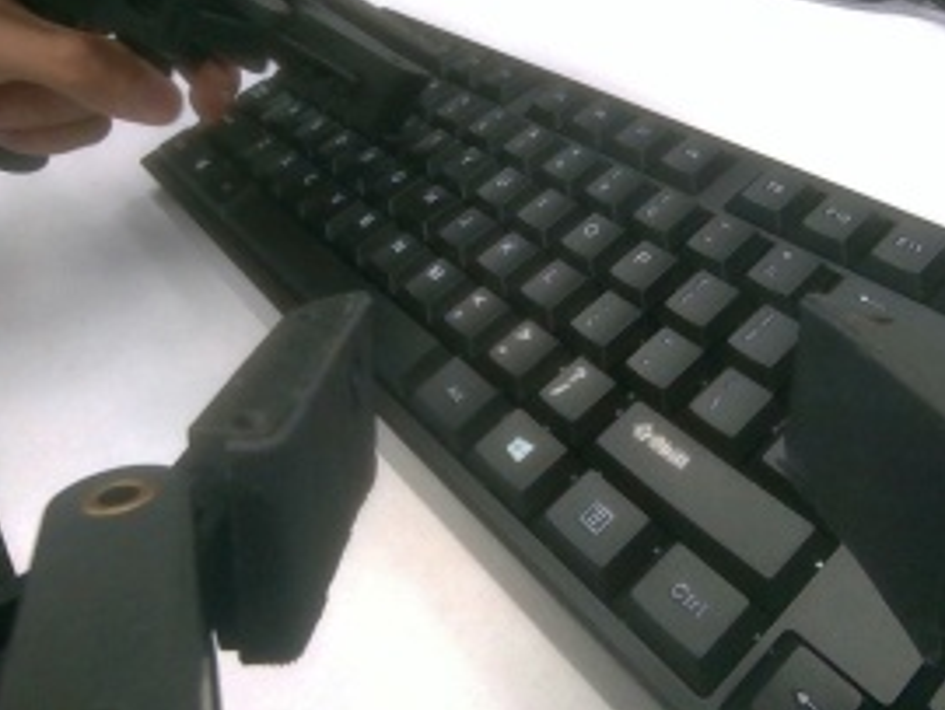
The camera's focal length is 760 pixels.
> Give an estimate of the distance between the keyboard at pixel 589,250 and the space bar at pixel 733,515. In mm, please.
~82mm
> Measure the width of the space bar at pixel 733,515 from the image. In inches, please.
~0.6in
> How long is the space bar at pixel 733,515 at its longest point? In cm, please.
~4.3cm
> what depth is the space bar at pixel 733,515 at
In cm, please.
~14.7cm
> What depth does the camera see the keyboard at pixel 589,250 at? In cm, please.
~20.4cm
